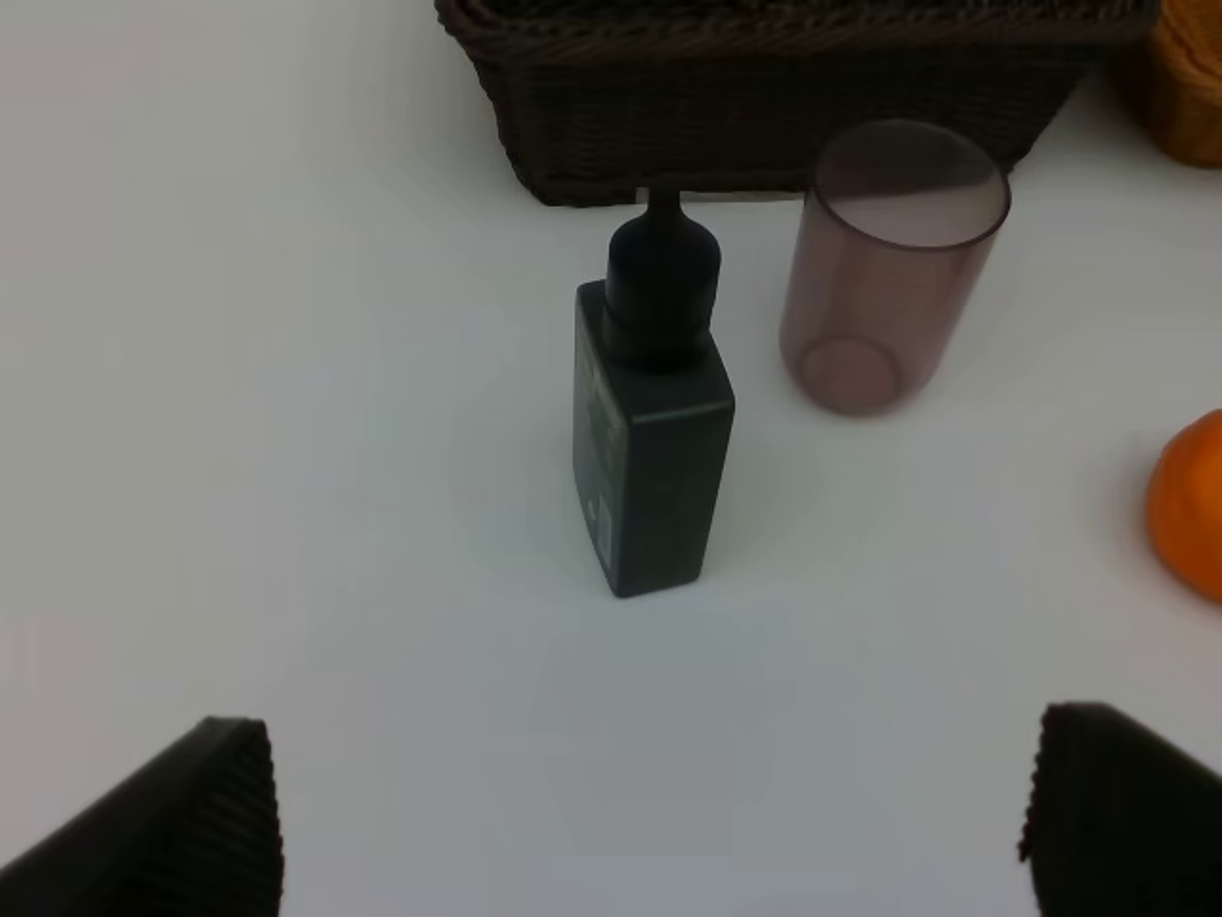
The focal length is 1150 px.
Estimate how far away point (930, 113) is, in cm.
49.6
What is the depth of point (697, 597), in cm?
41.4
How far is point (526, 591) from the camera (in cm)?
41.2
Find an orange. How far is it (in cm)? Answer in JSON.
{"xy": [1186, 482], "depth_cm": 40.4}
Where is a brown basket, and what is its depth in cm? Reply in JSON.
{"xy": [621, 96], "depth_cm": 46.6}
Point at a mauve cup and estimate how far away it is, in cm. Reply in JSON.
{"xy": [905, 211], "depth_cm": 41.4}
